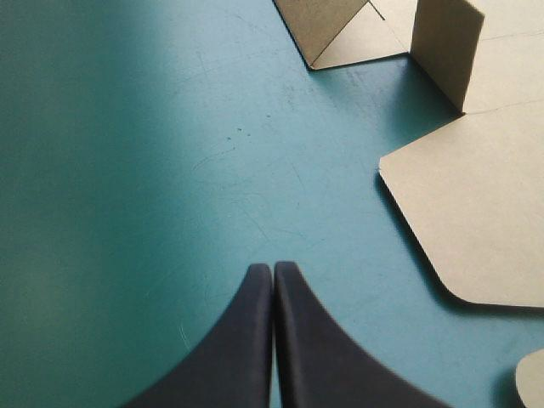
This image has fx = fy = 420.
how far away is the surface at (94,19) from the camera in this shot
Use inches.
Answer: Approximately 18.5 in.
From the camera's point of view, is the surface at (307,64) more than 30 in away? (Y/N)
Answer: N.
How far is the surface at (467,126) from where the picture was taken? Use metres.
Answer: Approximately 0.352 m.
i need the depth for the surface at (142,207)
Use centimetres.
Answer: Approximately 30.4 cm.
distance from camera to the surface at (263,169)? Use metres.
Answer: Approximately 0.327 m.
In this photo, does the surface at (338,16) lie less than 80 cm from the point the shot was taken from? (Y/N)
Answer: Y.
